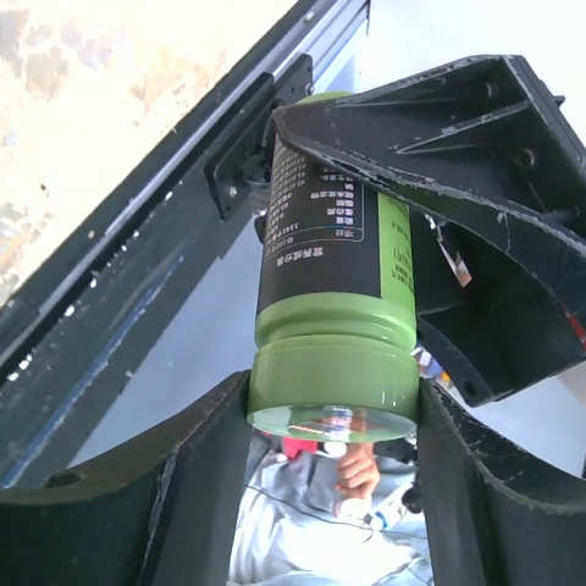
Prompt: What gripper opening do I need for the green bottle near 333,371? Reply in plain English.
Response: The true width of the green bottle near 333,371 is 1.8 in.

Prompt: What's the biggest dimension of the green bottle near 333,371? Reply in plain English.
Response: Taking its longest dimension, the green bottle near 333,371 measures about 3.1 in.

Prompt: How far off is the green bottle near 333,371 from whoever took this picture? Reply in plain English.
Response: The distance between the lens and the green bottle near 333,371 is 4.7 in.

